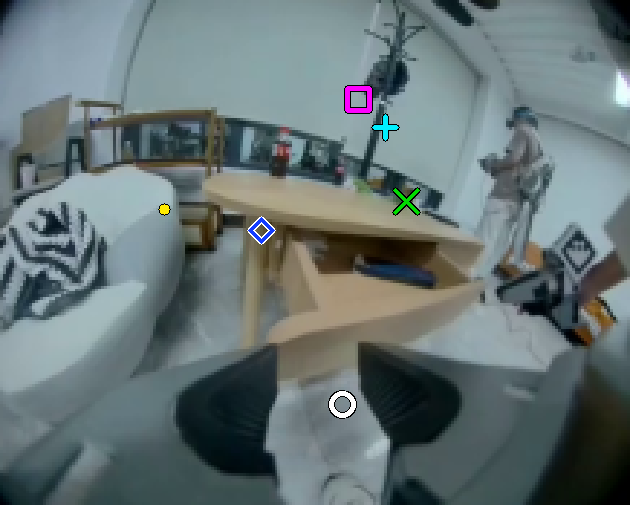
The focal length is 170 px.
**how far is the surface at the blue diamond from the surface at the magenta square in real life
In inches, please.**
60.6 inches

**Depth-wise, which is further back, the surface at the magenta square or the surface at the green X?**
the surface at the magenta square

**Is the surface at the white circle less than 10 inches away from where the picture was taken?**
no

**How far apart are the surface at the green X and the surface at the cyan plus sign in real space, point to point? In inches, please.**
45.6 inches

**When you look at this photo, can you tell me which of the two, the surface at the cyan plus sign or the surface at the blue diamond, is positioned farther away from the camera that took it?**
the surface at the cyan plus sign

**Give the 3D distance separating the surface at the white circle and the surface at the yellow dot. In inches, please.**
29.1 inches

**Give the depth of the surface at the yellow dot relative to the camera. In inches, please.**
16.2 inches

